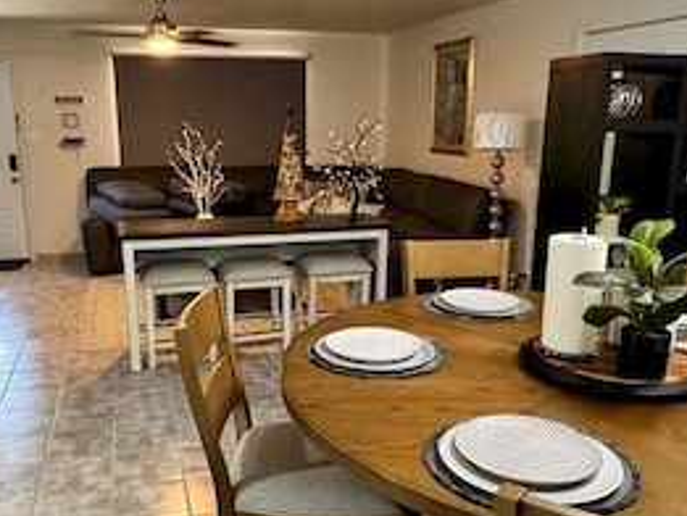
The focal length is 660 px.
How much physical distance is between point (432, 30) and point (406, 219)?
1.86 meters

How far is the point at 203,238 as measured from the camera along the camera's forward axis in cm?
362

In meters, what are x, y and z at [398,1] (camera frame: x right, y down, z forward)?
(0.39, -1.92, 5.17)

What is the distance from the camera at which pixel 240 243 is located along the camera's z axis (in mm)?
3832

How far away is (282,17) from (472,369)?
502cm

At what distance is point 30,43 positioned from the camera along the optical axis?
20.5 feet

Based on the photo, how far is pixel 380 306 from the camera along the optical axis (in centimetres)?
211

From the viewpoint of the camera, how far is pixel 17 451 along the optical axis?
8.89 feet

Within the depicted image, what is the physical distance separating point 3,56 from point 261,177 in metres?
2.72

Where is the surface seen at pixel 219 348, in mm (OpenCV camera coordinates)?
(-343, 253, 1762)

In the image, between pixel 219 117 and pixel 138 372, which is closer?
pixel 138 372

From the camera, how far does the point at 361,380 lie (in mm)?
1527

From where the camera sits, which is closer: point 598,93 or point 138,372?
point 598,93

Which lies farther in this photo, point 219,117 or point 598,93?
point 219,117

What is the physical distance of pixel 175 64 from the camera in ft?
22.4

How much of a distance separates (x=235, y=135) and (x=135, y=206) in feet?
5.14

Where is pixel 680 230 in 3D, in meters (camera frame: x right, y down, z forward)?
(1.68, -0.12, 3.46)

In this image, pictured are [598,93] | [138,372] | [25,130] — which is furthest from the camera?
[25,130]

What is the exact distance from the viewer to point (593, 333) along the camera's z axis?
5.30ft

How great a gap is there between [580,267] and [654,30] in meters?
2.92

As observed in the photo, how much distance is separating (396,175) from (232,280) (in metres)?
3.66

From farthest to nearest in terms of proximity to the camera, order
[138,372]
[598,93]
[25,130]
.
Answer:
[25,130], [138,372], [598,93]

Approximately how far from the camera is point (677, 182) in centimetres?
324
